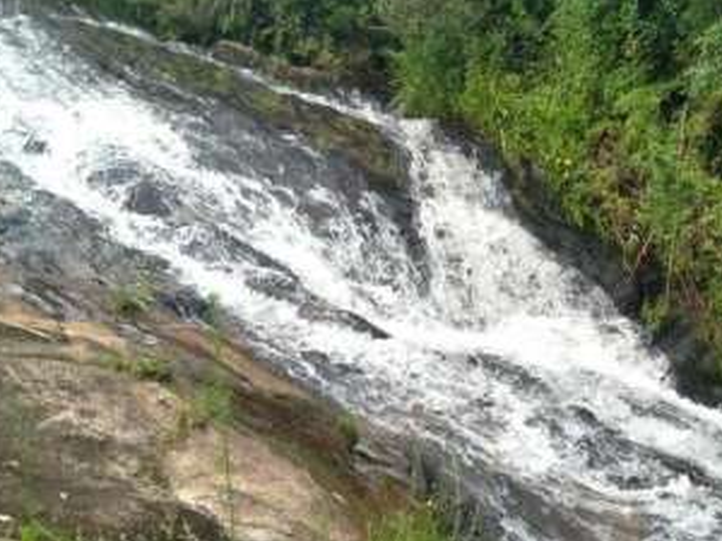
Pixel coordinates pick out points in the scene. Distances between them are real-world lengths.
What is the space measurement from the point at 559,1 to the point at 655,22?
1.95 m

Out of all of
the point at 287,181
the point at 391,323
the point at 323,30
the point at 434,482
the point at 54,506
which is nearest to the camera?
the point at 54,506

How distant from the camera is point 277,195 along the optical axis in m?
12.2

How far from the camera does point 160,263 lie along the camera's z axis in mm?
10217

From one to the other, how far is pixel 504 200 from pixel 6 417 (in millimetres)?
8223

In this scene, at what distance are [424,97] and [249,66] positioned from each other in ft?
17.4

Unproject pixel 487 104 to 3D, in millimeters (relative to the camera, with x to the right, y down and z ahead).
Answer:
(1808, -2342, 13278)

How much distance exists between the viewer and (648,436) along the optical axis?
8676 millimetres

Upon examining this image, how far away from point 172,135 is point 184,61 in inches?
216

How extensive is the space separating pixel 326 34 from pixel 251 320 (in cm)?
951

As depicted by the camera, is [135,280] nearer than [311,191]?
Yes

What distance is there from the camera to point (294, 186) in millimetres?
12452

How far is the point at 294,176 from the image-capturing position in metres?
12.7

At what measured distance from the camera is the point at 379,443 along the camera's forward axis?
717 centimetres

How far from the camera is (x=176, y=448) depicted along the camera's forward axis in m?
5.54

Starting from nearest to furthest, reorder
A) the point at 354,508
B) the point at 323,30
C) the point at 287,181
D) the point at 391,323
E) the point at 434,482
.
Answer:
the point at 354,508, the point at 434,482, the point at 391,323, the point at 287,181, the point at 323,30

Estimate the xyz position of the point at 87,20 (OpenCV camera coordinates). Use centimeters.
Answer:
(-578, -535, 2148)

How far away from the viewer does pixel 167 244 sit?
420 inches

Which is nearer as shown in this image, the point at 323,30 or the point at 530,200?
the point at 530,200

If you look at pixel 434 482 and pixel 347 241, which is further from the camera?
pixel 347 241

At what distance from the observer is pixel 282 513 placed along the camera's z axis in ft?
17.1

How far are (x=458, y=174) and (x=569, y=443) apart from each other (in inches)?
219

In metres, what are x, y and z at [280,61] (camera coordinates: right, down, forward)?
(-1.44, -3.87, 18.01)
